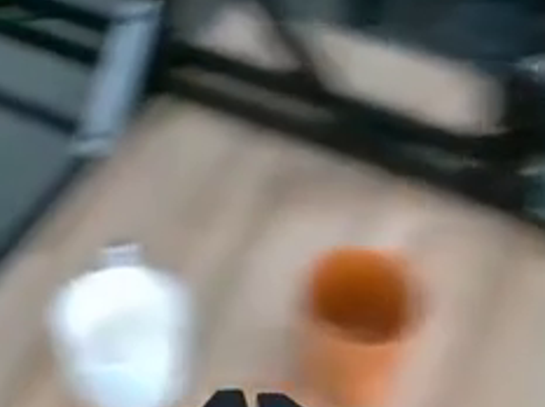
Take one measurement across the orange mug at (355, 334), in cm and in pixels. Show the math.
True size ≈ 11.3 cm
Opposite edges: (342, 402), (372, 251)
Apparent size = √((372 − 342)² + (402 − 251)²) = 154 px
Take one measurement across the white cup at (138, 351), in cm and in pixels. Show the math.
True size ≈ 11.5 cm
Opposite edges: (77, 278), (178, 398)
Apparent size = √((178 − 77)² + (398 − 278)²) = 157 px
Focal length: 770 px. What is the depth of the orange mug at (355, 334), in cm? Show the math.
Distance from the camera = focal length × true size / apparent size = 770 × 11.3 / 154 = 56.5 cm
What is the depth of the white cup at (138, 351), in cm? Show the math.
Distance from the camera = focal length × true size / apparent size = 770 × 11.5 / 157 = 56.4 cm
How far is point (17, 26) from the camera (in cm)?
86.6
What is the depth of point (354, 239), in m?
0.682
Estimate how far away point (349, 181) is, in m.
0.722
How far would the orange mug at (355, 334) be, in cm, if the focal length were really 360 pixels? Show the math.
Distance from the camera = focal length × true size / apparent size = 360 × 11.3 / 154 = 26.4 cm
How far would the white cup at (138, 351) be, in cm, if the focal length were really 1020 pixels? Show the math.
Distance from the camera = focal length × true size / apparent size = 1020 × 11.5 / 157 = 74.7 cm
